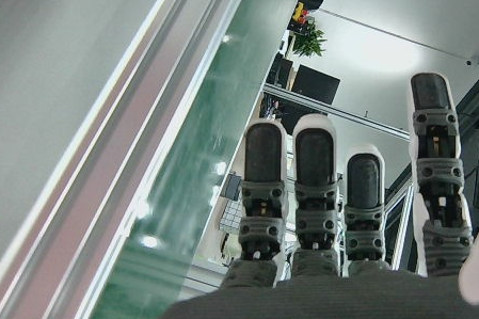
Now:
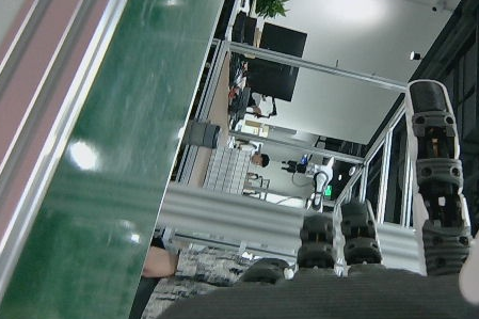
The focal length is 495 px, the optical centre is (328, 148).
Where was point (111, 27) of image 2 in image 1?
[147, 191]
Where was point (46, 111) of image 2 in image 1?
[75, 285]
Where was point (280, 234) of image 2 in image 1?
out of view
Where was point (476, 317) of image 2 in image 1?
on the gripper
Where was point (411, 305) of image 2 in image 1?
on the gripper
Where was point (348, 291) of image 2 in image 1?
on the gripper
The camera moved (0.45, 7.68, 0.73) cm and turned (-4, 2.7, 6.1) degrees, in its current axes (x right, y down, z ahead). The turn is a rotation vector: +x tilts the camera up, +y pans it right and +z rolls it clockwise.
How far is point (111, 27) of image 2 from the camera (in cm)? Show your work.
In image 1: (147, 191)
Lens distortion: small
With the camera's turn undone = (147, 191) rotated by (4, -2.7, -6.1) degrees = (125, 177)
Disparity in y = 177 - 27 = 150 px
Pixels from centre = 177 - 148 = 29 px
Depth = (focal length × move down - pixels from centre × move ahead) / disparity = (495 × 7.68 - 29 × 0.73) / 150 = (3801.6 - 21.17) / 150 = 3780.43 / 150 = 25.2 cm
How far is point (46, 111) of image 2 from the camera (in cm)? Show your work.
In image 1: (75, 285)
Lens distortion: small
With the camera's turn undone = (75, 285) rotated by (4, -2.7, -6.1) degrees = (64, 279)
Disparity in y = 279 - 111 = 168 px
Pixels from centre = 279 - 148 = 131 px
Depth = (focal length × move down - pixels from centre × move ahead) / disparity = (495 × 7.68 - 131 × 0.73) / 168 = (3801.6 - 95.63) / 168 = 3705.97 / 168 = 22.1 cm
